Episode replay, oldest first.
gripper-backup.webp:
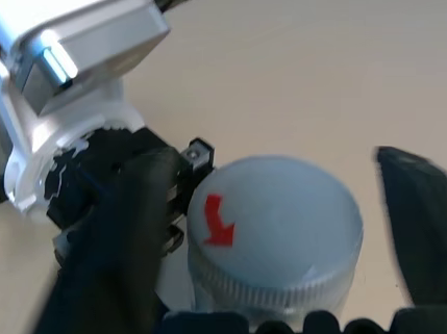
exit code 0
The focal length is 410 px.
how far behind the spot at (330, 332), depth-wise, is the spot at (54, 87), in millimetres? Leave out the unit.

77

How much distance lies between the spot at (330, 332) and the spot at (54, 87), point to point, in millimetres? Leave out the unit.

119

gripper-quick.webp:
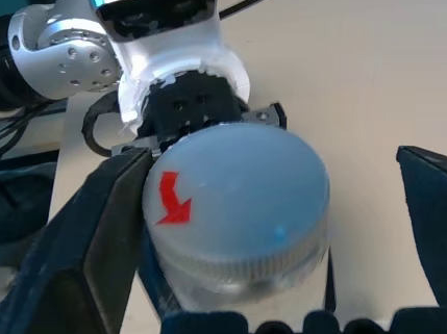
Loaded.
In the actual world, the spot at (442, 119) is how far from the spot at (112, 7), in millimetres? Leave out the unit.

374

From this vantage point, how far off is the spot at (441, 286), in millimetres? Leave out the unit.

92

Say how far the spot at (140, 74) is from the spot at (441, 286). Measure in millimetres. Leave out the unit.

139

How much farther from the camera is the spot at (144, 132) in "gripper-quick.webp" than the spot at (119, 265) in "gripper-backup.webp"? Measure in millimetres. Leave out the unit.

95

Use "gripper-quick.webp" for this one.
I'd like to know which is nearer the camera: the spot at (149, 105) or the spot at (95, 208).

spot at (95, 208)

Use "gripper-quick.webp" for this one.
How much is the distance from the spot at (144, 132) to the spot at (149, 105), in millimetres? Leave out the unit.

12

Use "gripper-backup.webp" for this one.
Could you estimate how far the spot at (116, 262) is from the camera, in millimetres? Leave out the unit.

82

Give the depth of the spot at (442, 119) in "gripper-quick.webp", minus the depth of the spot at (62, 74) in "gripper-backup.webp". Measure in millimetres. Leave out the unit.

278

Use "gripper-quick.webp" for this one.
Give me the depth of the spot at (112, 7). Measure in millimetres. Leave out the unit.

156

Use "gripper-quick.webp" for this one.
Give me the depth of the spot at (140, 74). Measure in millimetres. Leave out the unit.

178

